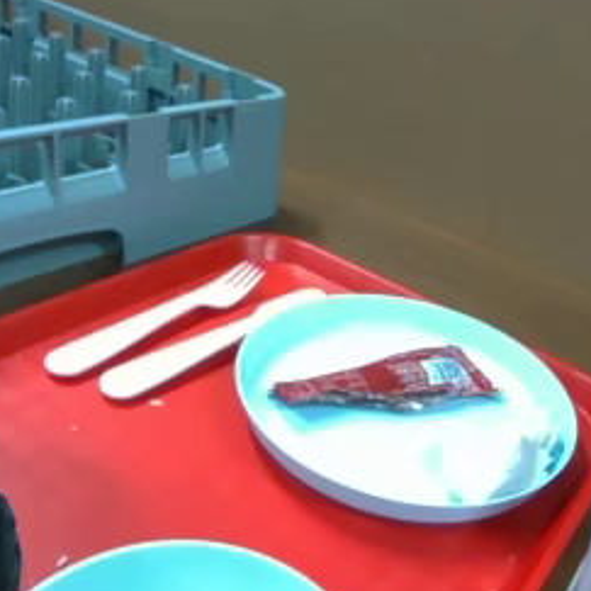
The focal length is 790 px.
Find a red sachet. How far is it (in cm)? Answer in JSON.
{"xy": [421, 378], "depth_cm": 44.1}
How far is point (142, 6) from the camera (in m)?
0.80
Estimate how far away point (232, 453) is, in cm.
37.5
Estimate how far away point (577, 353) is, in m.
0.53
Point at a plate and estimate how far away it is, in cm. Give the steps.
Location: (448, 463)
Edges: (238, 353), (568, 463)
Size in the image = √((568 − 238)² + (463 − 353)²) = 348 px
Real size ≈ 17.9 cm
Depth = focal length × real size ÷ size in the image = 790 × 17.9 ÷ 348 = 40.6 cm
